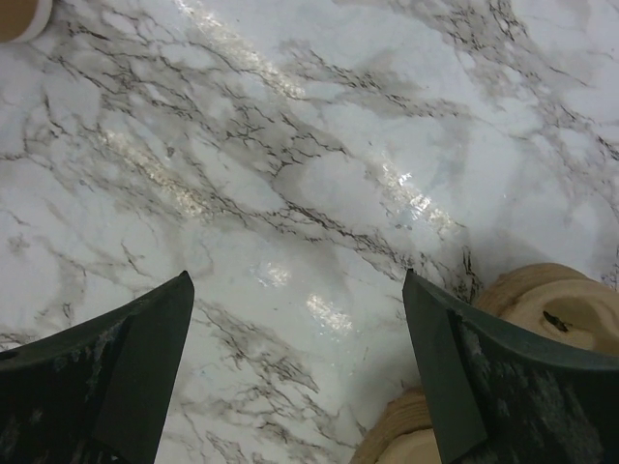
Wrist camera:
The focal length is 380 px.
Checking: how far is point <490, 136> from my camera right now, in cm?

24.6 centimetres.

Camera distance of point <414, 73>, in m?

0.240 metres.

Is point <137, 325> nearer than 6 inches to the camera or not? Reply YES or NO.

YES.

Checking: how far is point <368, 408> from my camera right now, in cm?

29.5 centimetres.

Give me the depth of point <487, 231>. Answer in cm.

25.9 centimetres.

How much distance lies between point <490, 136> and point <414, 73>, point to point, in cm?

6.4 centimetres.

